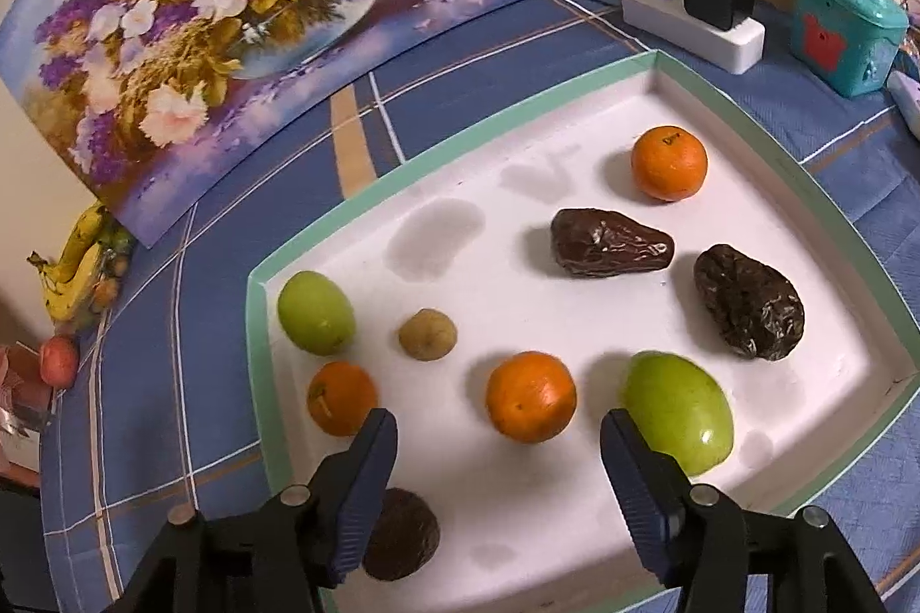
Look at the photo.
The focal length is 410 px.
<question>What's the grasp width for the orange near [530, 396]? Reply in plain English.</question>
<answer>Somewhere near 1.4 inches.</answer>
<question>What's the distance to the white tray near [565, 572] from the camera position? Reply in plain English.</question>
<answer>About 5.6 inches from the camera.</answer>
